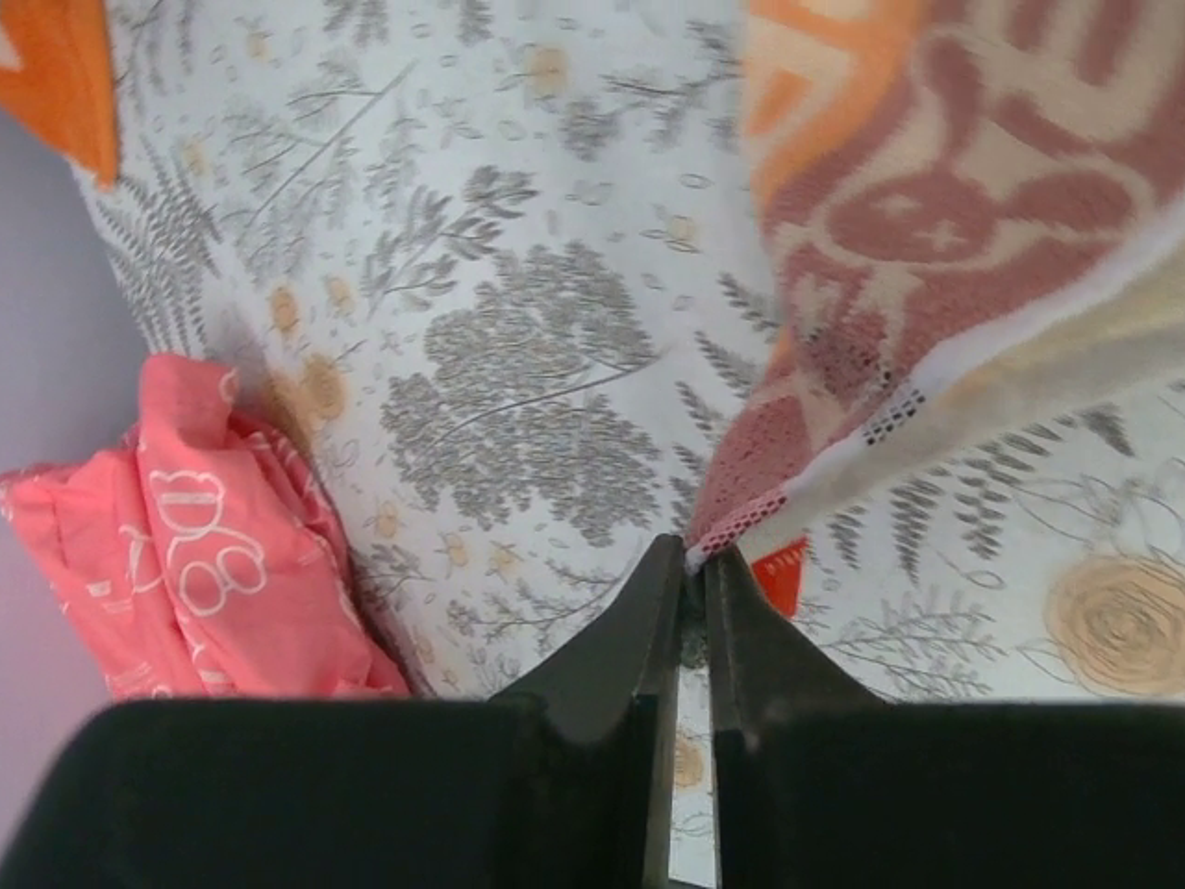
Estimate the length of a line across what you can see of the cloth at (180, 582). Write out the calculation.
Real span ~ 13.6 cm
Opposite edges: (86, 640), (324, 496)
Span in the image = sqrt((324 - 86)**2 + (640 - 496)**2) = 278 px
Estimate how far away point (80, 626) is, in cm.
38.3
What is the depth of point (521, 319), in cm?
27.6
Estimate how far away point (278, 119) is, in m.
0.315
